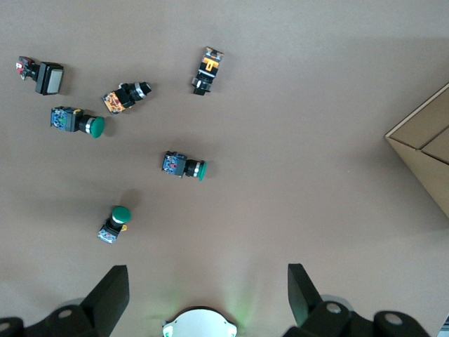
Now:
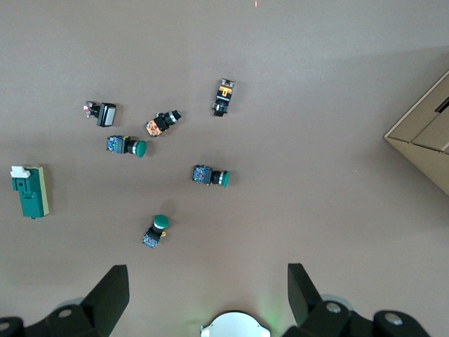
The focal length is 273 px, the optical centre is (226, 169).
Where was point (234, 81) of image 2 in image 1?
[222, 51]
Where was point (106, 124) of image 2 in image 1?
[49, 92]
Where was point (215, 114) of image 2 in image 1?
[194, 91]
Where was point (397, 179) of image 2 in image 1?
[389, 182]
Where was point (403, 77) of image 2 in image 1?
[418, 70]
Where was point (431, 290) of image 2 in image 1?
[399, 290]
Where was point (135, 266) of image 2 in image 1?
[88, 261]
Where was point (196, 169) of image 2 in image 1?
[166, 157]
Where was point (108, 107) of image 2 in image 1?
[51, 68]
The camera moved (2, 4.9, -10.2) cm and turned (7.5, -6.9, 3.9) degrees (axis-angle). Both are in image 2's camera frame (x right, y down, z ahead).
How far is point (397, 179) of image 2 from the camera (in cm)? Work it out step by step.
In image 1: (389, 182)
Lens distortion: small
Corrected for the turn = (389, 182) rotated by (-7.5, 6.9, -3.9) degrees = (442, 207)
Shift in x = 442 - 397 = 45 px
Pixels from centre = 442 - 226 = 216 px
Depth = (focal length × move right - pixels from centre × move ahead) / shift = (273 × 2 - 216 × (-10.2)) / 45 = (546 - (-2203.2)) / 45 = 2749.2 / 45 = 61.1 cm
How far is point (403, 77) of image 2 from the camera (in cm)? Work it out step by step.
In image 1: (418, 70)
Lens distortion: small
Corrected for the turn = (418, 70) rotated by (-7.5, 6.9, -3.9) degrees = (455, 87)
Shift in x = 455 - 403 = 52 px
Pixels from centre = 455 - 226 = 229 px
Depth = (focal length × move right - pixels from centre × move ahead) / shift = (273 × 2 - 229 × (-10.2)) / 52 = (546 - (-2335.8)) / 52 = 2881.8 / 52 = 55.4 cm
